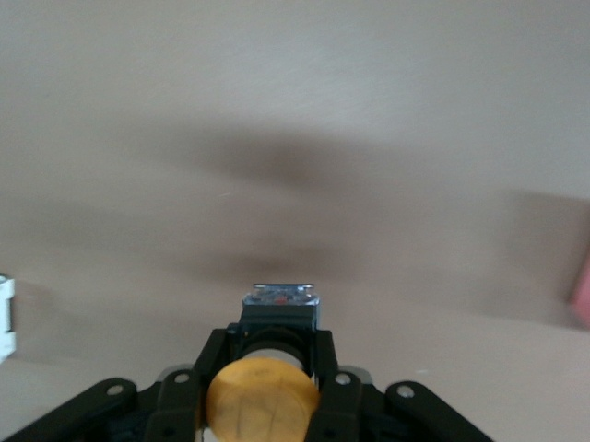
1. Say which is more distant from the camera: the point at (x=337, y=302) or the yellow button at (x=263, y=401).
The point at (x=337, y=302).
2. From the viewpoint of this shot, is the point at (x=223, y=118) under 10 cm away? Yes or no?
No.
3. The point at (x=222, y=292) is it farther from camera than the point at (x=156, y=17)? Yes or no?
Yes.
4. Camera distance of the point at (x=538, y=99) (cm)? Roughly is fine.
26 cm.
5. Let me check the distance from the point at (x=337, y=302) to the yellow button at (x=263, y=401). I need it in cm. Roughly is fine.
19 cm.
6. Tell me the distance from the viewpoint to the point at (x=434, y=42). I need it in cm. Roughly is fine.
25 cm.
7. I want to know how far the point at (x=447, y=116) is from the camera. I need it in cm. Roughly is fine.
26 cm.
